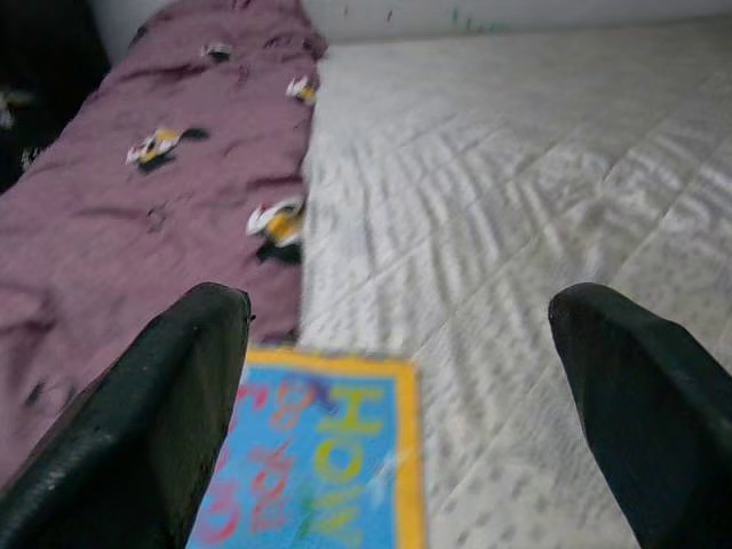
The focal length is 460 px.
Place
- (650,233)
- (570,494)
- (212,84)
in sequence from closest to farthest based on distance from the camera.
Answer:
(570,494) < (650,233) < (212,84)

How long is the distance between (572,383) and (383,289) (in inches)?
14.44

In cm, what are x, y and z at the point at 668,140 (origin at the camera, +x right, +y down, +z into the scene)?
(46.0, -19.8, 70.8)

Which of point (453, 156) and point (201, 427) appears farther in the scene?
point (453, 156)

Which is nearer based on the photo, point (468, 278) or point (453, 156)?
point (468, 278)

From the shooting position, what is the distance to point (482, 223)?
1.797 ft

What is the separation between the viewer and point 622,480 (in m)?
0.08

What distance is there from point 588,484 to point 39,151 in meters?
1.20

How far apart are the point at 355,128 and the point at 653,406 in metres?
0.77

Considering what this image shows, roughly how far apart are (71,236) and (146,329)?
1.858 feet

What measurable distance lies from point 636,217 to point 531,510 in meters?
0.39

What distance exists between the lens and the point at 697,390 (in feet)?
0.20

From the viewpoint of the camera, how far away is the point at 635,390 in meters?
0.07

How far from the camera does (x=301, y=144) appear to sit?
2.395 feet

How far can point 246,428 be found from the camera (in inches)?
12.47

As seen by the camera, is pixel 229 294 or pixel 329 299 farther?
pixel 329 299

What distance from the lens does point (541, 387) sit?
1.192 ft

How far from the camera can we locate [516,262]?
0.49 metres

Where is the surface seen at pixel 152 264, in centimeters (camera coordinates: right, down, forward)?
(-22.3, -0.6, 48.7)

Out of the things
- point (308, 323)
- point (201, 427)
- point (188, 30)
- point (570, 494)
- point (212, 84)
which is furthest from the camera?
point (188, 30)

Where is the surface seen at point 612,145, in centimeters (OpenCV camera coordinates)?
(37.0, -18.7, 69.8)

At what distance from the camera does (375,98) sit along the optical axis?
903mm

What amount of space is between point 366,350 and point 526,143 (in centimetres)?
48.0
